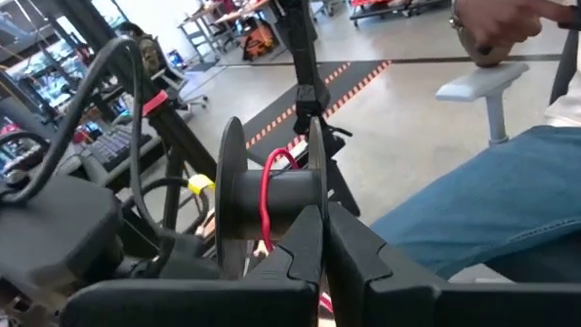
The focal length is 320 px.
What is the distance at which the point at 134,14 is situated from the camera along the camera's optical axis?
15.570ft

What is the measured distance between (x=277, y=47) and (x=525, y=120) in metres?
3.832

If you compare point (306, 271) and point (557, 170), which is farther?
point (557, 170)

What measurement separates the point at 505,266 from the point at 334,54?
330.6 cm

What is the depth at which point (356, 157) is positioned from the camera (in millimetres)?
1949

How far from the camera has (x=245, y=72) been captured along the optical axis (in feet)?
15.759

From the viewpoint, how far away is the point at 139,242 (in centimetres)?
98.7

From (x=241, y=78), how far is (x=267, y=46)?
2.078 feet

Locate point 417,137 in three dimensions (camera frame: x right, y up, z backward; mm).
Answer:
(738, 153, -1825)

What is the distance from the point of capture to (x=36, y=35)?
3.730 m

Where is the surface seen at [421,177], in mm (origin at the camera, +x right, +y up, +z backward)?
(656, -68, -1572)

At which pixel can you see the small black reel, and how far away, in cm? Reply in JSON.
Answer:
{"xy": [272, 191], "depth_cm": 12.1}

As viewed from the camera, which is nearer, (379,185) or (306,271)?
(306,271)

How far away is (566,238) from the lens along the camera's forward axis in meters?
0.571

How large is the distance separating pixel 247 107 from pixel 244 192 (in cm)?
350.8

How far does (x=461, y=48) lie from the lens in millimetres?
2340

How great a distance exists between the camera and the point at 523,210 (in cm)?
54.3

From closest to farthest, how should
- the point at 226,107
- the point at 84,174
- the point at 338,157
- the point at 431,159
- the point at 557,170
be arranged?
the point at 557,170 → the point at 84,174 → the point at 431,159 → the point at 338,157 → the point at 226,107
